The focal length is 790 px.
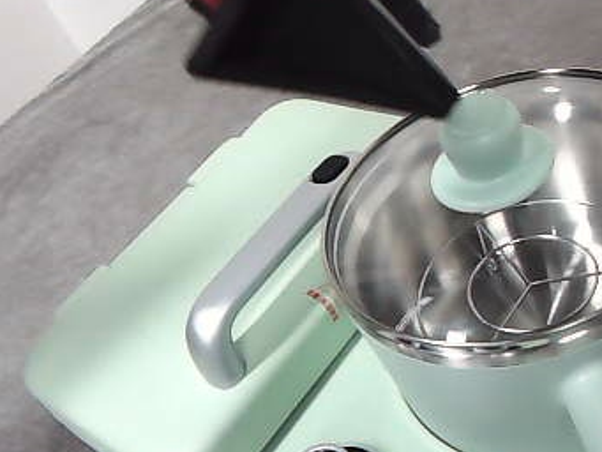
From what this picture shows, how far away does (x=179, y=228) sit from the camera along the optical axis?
0.496 m

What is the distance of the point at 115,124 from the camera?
0.825m

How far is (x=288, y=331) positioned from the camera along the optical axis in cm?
39.6

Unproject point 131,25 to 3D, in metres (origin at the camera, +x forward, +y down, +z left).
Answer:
(0.988, -0.234, 0.197)

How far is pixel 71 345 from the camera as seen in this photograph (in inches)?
17.94

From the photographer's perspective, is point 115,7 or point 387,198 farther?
point 115,7

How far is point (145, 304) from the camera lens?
455mm

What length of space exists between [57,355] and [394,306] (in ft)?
0.720

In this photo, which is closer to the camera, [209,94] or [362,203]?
[362,203]

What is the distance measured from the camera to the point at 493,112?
0.280m

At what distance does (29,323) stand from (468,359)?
45.8 centimetres

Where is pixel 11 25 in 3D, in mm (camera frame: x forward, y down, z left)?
(1614, -375, 543)

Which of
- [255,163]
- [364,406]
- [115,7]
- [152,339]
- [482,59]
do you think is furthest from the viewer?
[115,7]

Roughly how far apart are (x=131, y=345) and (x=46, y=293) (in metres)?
0.256

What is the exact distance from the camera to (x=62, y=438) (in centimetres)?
53.8

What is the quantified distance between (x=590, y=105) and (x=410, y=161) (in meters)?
0.080

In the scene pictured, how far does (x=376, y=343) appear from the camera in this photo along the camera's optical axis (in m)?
0.308

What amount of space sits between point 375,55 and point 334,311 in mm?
177

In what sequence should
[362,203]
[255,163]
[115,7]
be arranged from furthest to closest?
[115,7]
[255,163]
[362,203]

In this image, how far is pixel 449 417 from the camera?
31.9 cm

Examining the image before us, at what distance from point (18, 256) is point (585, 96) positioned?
548 millimetres

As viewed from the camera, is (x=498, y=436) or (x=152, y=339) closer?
(x=498, y=436)

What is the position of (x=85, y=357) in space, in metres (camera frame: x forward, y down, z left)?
(0.443, 0.072, 0.117)
